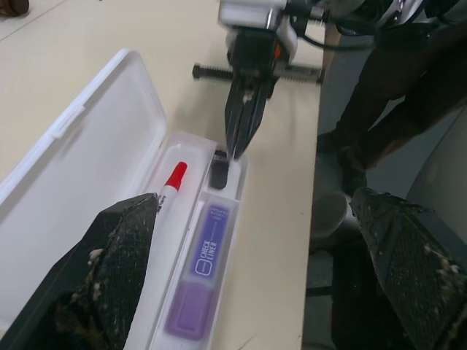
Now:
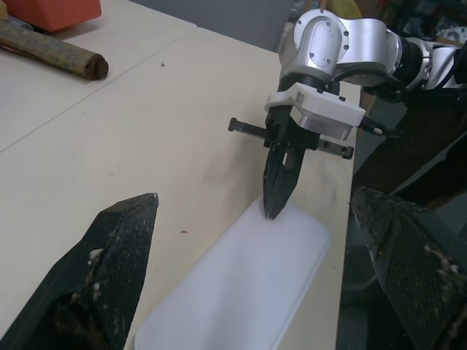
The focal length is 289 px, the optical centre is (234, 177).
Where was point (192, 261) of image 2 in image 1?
hidden
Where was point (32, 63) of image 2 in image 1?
out of view
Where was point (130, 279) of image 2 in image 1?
on the gripper
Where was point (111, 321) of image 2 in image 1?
on the gripper
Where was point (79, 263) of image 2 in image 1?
on the gripper
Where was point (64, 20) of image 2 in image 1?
out of view
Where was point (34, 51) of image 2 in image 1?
out of view
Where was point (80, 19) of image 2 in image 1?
out of view
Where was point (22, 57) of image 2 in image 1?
out of view
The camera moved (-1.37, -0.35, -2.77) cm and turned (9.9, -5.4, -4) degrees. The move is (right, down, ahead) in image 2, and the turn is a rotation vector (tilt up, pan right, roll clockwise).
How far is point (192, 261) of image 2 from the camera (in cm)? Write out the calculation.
Same point in image 1: hidden, so can't triangulate
Depth: about 26.6 cm
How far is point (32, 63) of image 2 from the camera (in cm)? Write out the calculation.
Same point in image 1: out of view, so can't triangulate
Depth: about 42.9 cm
